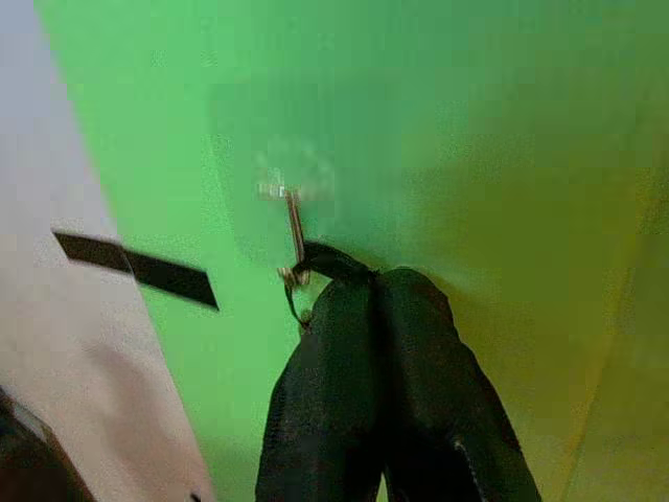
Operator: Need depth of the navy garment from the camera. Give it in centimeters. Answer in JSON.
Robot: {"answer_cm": null}
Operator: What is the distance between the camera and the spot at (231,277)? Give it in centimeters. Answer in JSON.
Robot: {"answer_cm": 13.6}
